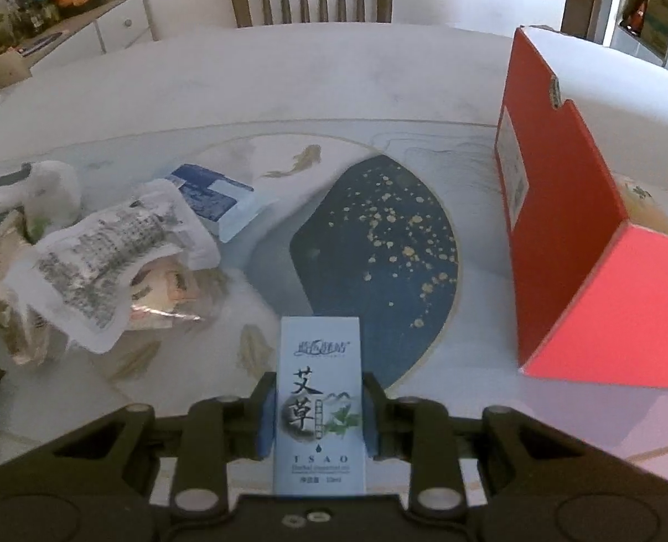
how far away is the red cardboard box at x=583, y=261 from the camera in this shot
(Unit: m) 0.136
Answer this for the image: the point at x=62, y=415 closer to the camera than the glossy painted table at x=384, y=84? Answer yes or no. yes
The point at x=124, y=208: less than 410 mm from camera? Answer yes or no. yes
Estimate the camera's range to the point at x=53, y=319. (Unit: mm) 161
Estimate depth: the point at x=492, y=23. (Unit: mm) 1039
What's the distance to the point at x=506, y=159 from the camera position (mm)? 273
